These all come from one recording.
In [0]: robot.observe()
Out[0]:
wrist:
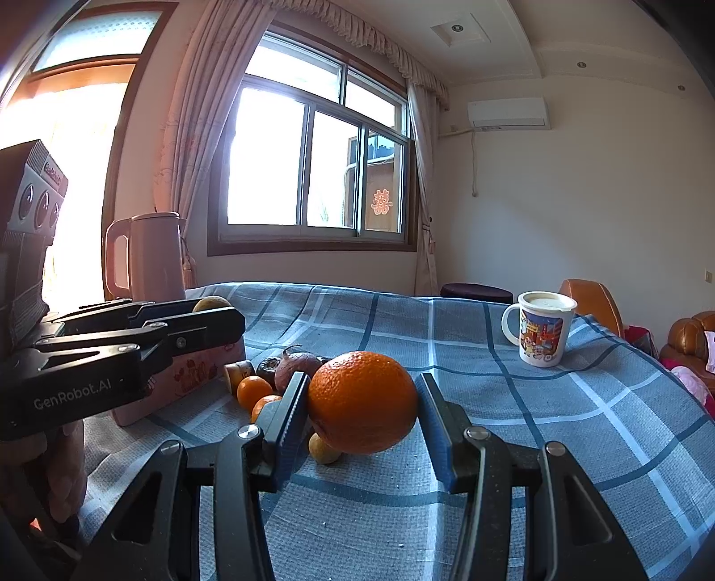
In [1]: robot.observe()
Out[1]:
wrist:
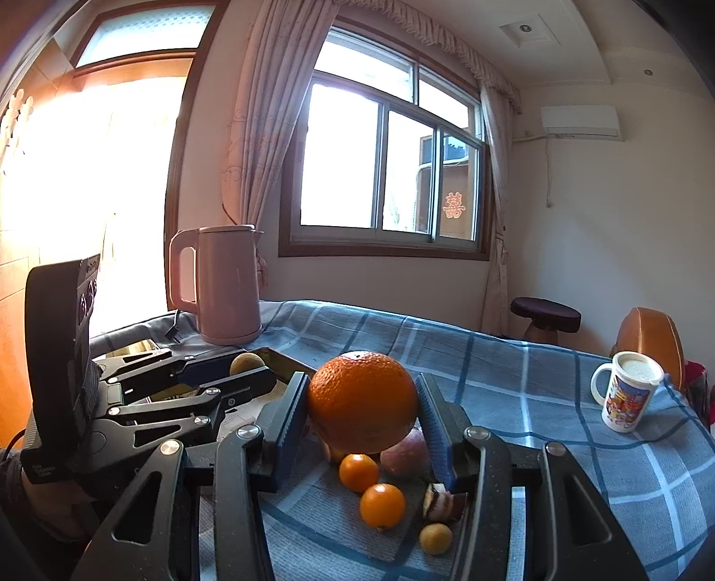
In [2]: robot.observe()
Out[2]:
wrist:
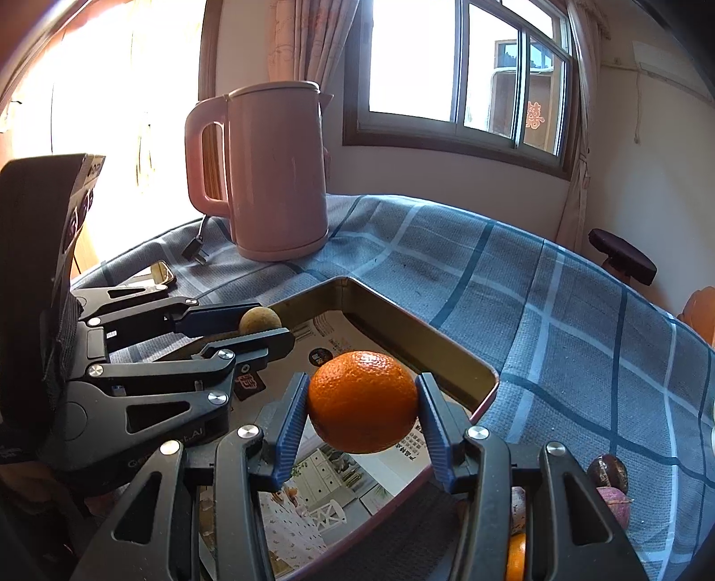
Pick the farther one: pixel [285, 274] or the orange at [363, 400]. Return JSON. {"value": "pixel [285, 274]"}
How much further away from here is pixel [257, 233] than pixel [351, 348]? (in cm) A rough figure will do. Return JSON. {"value_cm": 10}
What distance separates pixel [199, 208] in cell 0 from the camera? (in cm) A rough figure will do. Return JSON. {"value_cm": 107}
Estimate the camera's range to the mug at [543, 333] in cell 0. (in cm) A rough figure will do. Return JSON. {"value_cm": 32}
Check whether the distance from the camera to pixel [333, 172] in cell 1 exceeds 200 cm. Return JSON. {"value": false}
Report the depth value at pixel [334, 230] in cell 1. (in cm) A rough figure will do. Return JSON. {"value_cm": 144}
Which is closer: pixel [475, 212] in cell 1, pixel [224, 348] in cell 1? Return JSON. {"value": "pixel [224, 348] in cell 1"}
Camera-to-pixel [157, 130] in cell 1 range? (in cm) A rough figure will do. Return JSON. {"value_cm": 77}
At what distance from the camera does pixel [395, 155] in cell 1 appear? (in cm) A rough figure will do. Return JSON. {"value_cm": 158}
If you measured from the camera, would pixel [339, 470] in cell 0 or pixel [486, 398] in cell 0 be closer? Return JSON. {"value": "pixel [339, 470] in cell 0"}
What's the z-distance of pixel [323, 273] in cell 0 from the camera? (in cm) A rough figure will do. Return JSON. {"value_cm": 173}
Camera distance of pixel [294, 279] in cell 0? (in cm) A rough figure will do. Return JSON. {"value_cm": 158}
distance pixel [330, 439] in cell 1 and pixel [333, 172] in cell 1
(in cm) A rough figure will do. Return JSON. {"value_cm": 152}
